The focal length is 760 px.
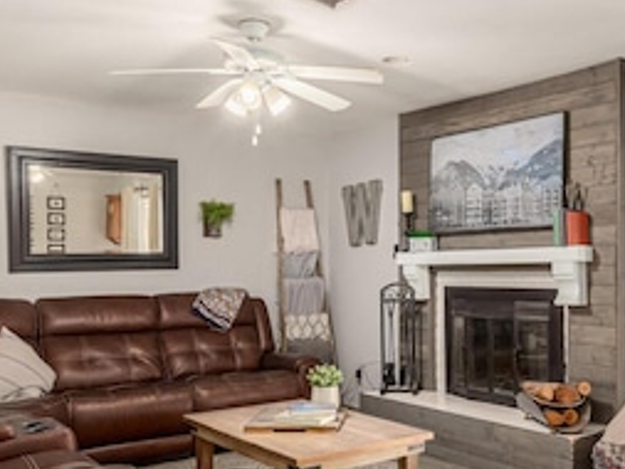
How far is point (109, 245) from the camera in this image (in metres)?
6.09

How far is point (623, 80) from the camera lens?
429 cm

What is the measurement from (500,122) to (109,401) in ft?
10.1

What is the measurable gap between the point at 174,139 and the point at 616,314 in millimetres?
3739

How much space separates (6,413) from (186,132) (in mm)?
2711

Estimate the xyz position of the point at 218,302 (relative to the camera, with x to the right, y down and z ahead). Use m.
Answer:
(-0.68, 0.53, 6.04)

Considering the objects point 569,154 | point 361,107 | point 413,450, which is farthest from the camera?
point 361,107

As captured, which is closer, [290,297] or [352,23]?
[352,23]

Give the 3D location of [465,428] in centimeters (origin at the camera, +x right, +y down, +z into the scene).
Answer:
(97, 122, 467)

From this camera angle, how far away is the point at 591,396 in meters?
4.36

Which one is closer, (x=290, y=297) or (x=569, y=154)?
(x=569, y=154)

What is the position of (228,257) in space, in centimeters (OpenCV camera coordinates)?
(-66, 21, 658)

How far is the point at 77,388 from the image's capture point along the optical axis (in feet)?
17.2

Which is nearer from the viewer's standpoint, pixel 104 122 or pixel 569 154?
pixel 569 154

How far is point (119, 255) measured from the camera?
611 centimetres

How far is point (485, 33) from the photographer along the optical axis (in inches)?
155

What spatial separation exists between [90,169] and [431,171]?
8.25 ft

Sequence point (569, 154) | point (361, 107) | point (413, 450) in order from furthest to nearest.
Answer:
point (361, 107) > point (569, 154) > point (413, 450)

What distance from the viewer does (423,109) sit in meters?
5.83

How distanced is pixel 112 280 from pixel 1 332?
3.53ft

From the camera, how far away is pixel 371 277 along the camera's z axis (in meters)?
6.44

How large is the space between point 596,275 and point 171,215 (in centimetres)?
340

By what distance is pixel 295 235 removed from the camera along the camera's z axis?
22.4 feet
